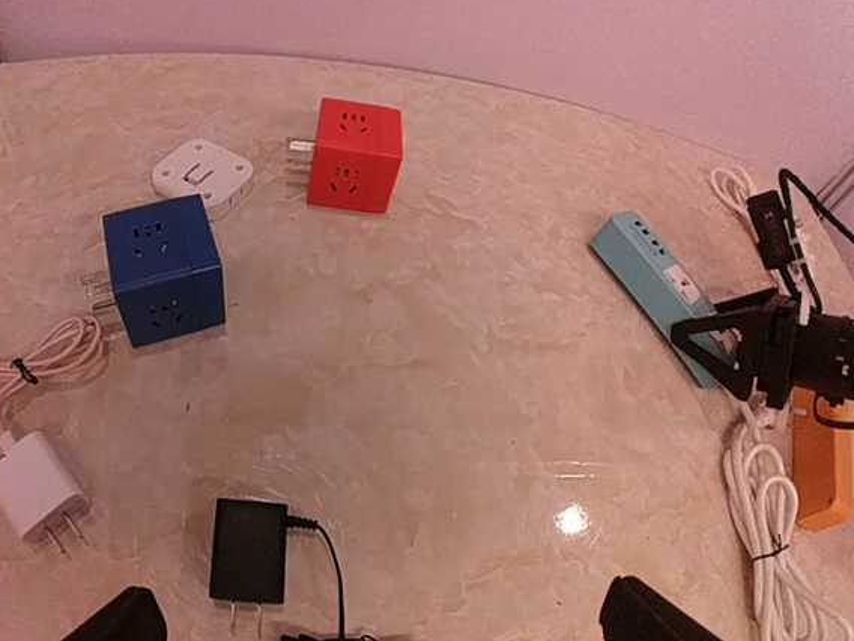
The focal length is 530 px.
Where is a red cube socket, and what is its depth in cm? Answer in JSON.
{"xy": [355, 155], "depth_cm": 33.0}
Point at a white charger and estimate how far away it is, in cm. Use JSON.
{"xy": [32, 488], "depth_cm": 21.7}
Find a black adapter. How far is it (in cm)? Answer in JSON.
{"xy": [247, 548], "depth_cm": 23.0}
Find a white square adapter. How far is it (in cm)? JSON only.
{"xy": [203, 173], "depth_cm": 34.8}
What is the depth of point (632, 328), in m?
0.381
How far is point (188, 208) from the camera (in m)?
0.276
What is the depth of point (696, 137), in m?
0.571
